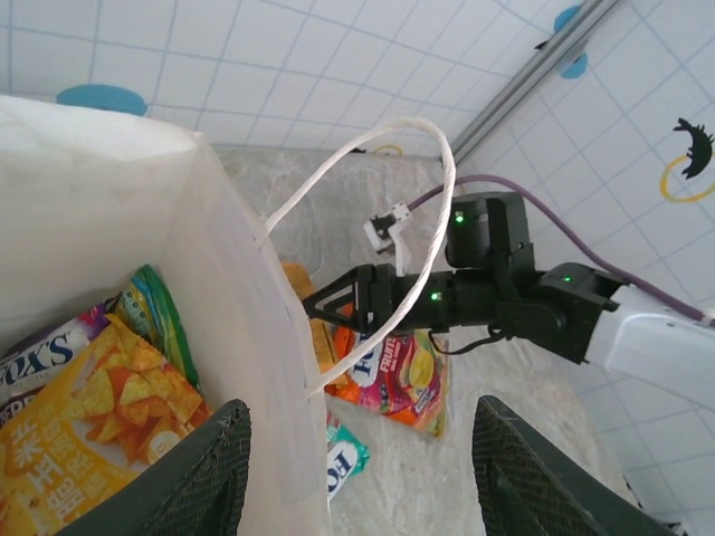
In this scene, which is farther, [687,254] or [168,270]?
[687,254]

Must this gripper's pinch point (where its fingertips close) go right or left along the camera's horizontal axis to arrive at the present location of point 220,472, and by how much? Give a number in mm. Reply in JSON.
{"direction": "left", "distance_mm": 25}

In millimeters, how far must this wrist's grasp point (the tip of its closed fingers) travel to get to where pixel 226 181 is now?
157

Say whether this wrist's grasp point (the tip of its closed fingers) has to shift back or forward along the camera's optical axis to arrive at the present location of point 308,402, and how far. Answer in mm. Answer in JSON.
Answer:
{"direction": "forward", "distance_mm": 88}

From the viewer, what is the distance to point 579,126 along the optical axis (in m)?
0.720

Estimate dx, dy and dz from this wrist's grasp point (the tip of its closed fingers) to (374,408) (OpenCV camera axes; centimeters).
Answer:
(1.9, 12.1, 39.1)

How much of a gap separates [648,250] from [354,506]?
1.873 ft

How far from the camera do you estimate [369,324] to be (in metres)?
0.424

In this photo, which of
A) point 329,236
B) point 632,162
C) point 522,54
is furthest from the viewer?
point 522,54

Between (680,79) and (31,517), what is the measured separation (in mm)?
833

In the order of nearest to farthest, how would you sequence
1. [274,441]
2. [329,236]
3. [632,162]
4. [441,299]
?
1. [274,441]
2. [441,299]
3. [329,236]
4. [632,162]

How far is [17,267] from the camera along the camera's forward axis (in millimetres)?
256

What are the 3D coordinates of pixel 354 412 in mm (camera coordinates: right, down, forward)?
(-2, 158, 486)

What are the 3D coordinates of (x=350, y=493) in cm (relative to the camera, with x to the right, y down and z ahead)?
(-0.6, 22.4, 43.8)

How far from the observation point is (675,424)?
2.173ft

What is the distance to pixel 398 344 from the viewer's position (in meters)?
0.527

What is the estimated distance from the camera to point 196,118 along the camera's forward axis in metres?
0.561

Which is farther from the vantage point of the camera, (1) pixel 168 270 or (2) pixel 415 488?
(2) pixel 415 488

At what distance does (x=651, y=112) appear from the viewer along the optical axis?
0.639 metres

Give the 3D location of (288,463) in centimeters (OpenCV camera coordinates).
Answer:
(-3.0, 8.6, 19.4)

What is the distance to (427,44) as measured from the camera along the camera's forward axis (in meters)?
0.612

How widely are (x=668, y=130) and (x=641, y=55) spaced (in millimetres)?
119

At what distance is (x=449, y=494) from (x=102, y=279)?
1.385 feet

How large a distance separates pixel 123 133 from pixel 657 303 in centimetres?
37.7

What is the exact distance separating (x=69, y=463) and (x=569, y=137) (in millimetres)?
789

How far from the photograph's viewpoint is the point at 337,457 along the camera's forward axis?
0.414 meters
